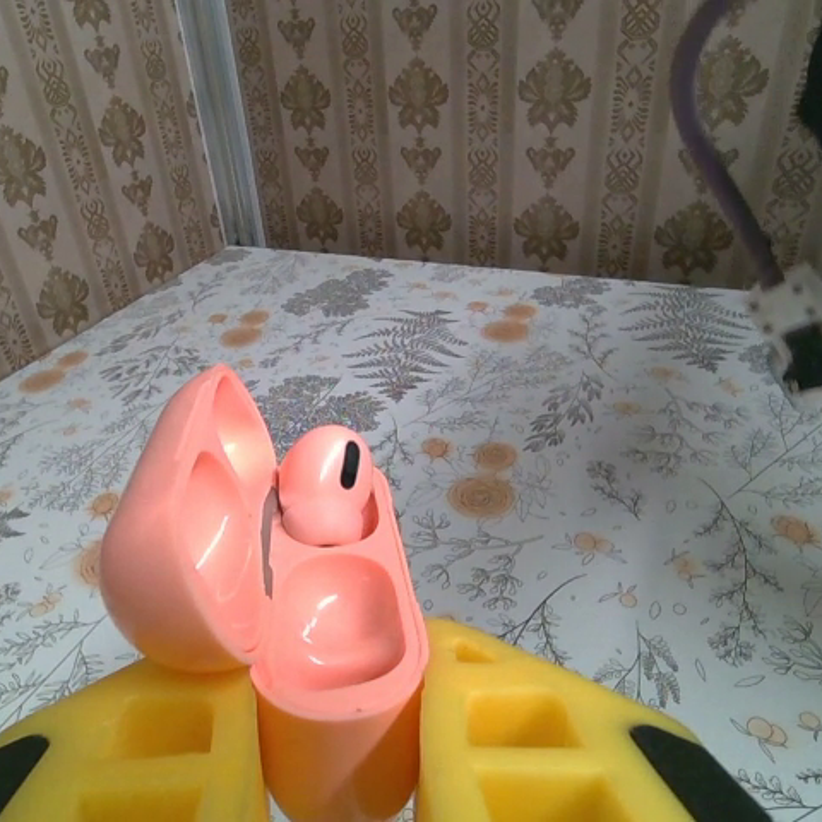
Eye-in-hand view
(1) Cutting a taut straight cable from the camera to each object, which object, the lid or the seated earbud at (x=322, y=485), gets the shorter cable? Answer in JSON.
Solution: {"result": "the lid"}
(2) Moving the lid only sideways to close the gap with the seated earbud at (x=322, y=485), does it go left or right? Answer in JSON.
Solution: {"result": "right"}
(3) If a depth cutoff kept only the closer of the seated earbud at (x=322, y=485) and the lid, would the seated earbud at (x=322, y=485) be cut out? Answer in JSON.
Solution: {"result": "yes"}
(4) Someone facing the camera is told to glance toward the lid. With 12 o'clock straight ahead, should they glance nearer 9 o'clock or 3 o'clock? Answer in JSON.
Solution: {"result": "3 o'clock"}
